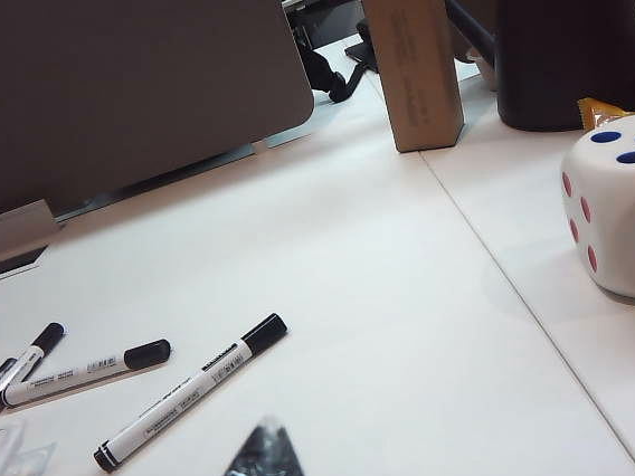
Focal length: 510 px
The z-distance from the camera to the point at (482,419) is 261 mm.
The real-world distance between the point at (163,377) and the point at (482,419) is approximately 231 mm.
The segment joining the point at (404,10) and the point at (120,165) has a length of 479 mm.
